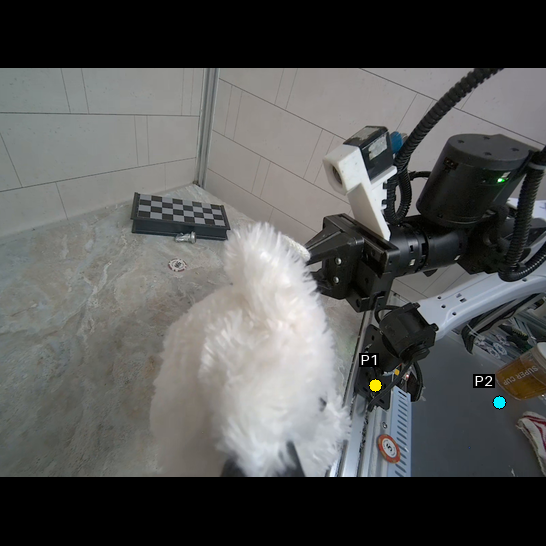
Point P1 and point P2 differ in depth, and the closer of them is point P1.
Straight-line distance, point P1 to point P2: 36.5 centimetres.
